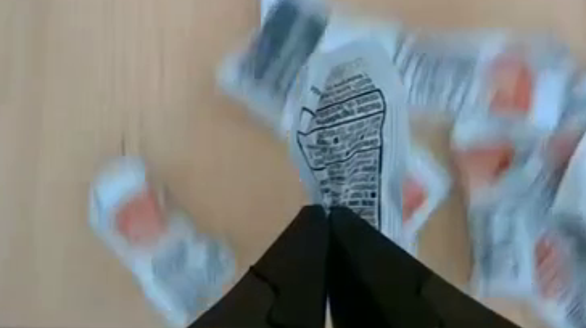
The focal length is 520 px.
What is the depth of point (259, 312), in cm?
6.3
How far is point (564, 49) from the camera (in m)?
0.186
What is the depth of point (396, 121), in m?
0.177
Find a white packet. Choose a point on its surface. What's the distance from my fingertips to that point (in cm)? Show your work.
Where the fingertips would meet: at (326, 233), depth: about 11.0 cm
White packet: at (179, 262), depth: about 16.7 cm
Ahead = object depth - fingertip depth = 16.7 - 11.0 = 5.7 cm
Right of the fingertips: about -4.2 cm
Down from the fingertips: about 1.9 cm
Distance = sqrt(ahead^2 + right^2 + down^2) = sqrt(5.7^2 + (-4.2)^2 + 1.9^2) = 7.3 cm
